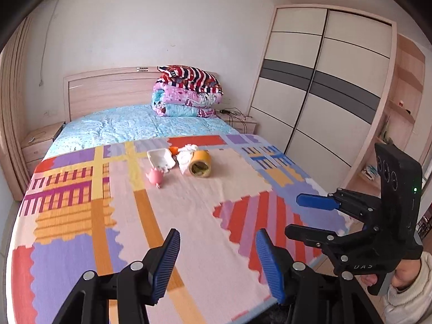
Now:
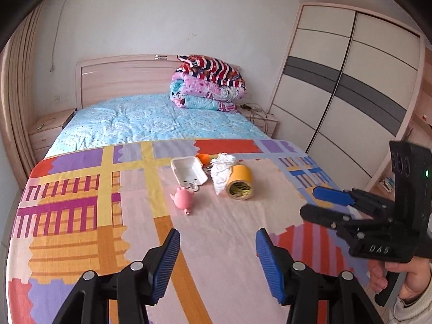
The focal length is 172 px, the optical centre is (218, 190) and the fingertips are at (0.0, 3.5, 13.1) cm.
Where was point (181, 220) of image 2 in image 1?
[154, 191]
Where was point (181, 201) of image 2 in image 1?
[153, 178]
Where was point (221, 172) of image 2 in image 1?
[184, 156]
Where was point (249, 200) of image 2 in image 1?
[209, 178]
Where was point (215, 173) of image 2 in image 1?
[180, 158]
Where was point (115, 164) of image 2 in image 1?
[105, 158]
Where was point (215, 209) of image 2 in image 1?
[181, 184]
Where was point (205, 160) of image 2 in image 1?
[174, 151]
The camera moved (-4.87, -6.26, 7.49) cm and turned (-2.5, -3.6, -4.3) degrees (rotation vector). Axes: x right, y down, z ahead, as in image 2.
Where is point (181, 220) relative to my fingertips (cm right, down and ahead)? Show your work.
Match in image 1: (154, 191)
Lens distortion: small
Corrected for the turn = (154, 191) rotated by (2.5, 3.6, 4.3) degrees = (166, 179)
Shift in y = 179 - 220 = -41 px
Pixels from centre = 179 - 190 = -11 px
Depth = (focal length · move down - pixels from centre · move ahead) / shift = (172 · (-6.26) - (-11) · 7.49) / (-41) = (-1076.72 - (-82.39)) / (-41) = -994.33 / (-41) = 24.3 cm
Right of the camera ≈ -5.3 cm
Down from the camera ≈ 4.4 cm
From the fingertips = (right, down, depth) - fingertips = (-5.3, 4.4, 24.3) - (0.0, 3.5, 13.1) = (-5.3, 0.9, 11.2) cm
If I closed now, would that point be between the fingertips? no
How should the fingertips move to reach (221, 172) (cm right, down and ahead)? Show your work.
Match in image 1: (184, 156)
Lens distortion: small
Corrected for the turn = (184, 156) rotated by (2.5, 3.6, 4.3) degrees = (198, 146)
Shift in y = 146 - 172 = -26 px
Pixels from centre = 146 - 190 = -44 px
Depth = (focal length · move down - pixels from centre · move ahead) / shift = (172 · (-6.26) - (-44) · 7.49) / (-26) = (-1076.72 - (-329.56)) / (-26) = -747.16 / (-26) = 28.7 cm
Right of the camera = (x - centre x) · depth / focal length = (221 - 218) · 28.7 / 172 = 0.5 cm
Down from the camera = (y - centre y) · depth / focal length = (172 - 190) · 28.7 / 172 = -3.0 cm
From the fingertips = (right, down, depth) - fingertips = (0.5, -3.0, 28.7) - (0.0, 3.5, 13.1) = (0.5, -6.5, 15.6) cm
If I closed now, would that point be between the fingertips? no
